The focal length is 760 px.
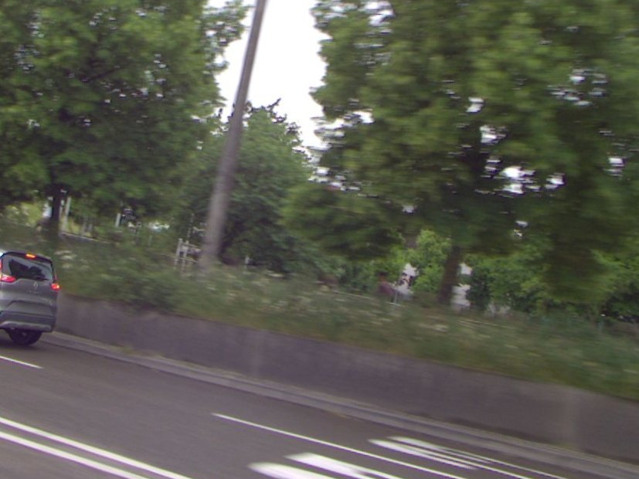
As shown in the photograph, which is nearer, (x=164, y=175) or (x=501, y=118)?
(x=501, y=118)

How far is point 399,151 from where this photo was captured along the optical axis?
12.2 m

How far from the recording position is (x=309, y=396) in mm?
12118

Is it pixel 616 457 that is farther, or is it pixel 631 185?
pixel 631 185

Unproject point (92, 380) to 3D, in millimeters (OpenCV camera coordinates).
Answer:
(-3054, 1834, 9889)

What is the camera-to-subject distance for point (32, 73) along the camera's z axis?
15655 mm

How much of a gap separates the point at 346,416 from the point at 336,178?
15.9 feet

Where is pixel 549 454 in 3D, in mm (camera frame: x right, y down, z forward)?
(2976, 2738, 10655)

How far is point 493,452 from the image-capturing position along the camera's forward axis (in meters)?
10.7

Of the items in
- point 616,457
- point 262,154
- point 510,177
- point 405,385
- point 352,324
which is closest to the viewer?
point 616,457

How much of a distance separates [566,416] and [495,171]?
421cm

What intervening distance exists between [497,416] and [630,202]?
360 centimetres

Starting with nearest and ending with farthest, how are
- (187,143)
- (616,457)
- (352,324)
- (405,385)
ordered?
1. (616,457)
2. (405,385)
3. (352,324)
4. (187,143)

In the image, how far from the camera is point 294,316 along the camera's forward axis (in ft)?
45.5

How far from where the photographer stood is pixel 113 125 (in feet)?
56.4

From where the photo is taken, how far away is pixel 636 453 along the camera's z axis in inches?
431

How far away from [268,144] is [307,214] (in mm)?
8185

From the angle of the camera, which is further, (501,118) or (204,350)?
(204,350)

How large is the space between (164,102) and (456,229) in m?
9.80

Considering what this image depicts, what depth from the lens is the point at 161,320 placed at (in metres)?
14.3

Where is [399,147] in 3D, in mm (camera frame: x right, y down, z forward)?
(1189, -1357, 12249)

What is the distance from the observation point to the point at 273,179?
2219 centimetres

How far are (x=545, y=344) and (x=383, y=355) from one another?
238cm
